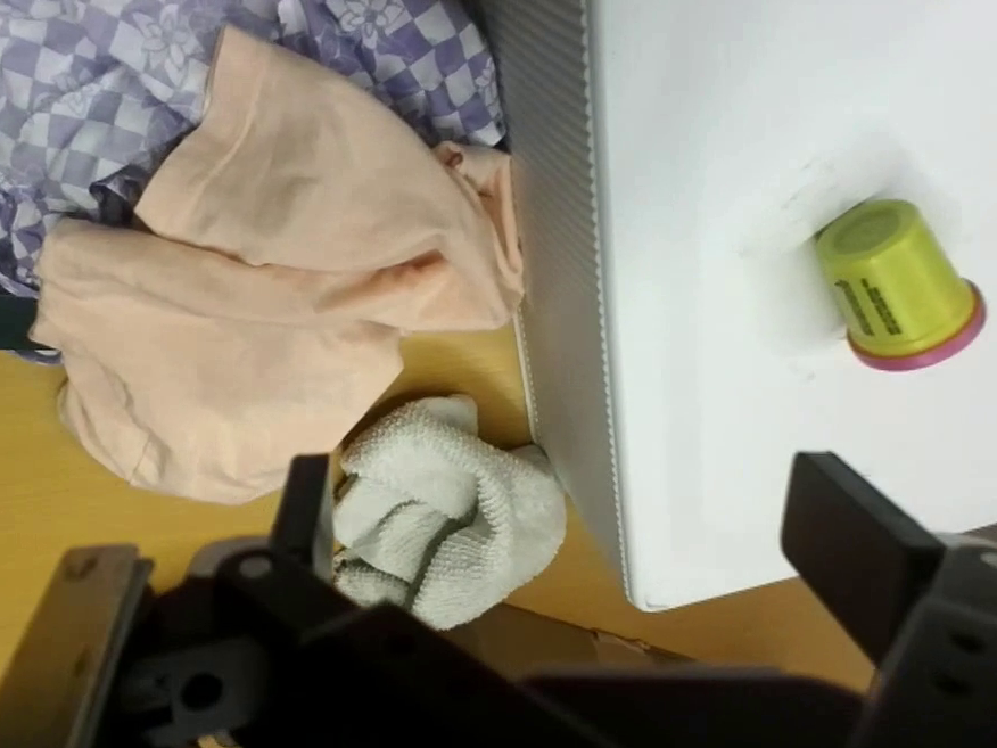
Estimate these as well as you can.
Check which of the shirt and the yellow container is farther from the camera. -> The shirt.
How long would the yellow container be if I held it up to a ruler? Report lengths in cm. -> 6.8 cm.
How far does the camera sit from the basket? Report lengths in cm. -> 38.9 cm.
